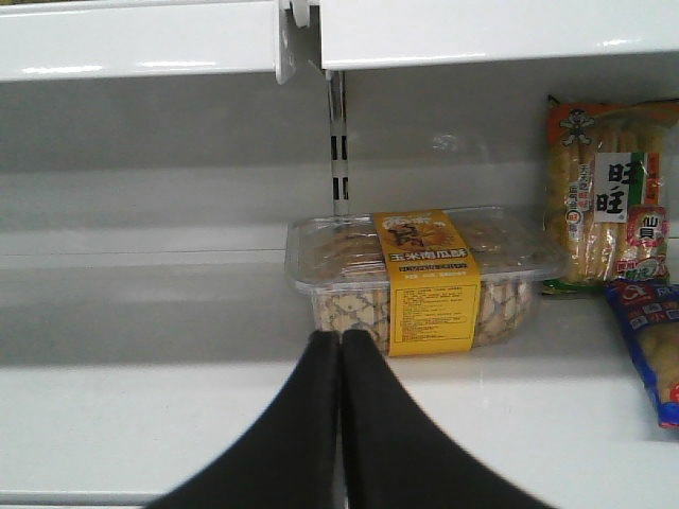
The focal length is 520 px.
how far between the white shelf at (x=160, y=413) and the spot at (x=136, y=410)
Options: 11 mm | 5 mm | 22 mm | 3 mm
22 mm
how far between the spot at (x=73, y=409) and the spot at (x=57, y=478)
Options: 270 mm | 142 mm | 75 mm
75 mm
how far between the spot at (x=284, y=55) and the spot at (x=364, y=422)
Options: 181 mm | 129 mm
181 mm
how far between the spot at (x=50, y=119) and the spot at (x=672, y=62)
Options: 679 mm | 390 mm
679 mm
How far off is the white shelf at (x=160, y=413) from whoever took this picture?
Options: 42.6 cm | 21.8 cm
42.6 cm
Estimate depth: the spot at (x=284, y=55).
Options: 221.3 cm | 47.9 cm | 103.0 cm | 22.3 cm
22.3 cm
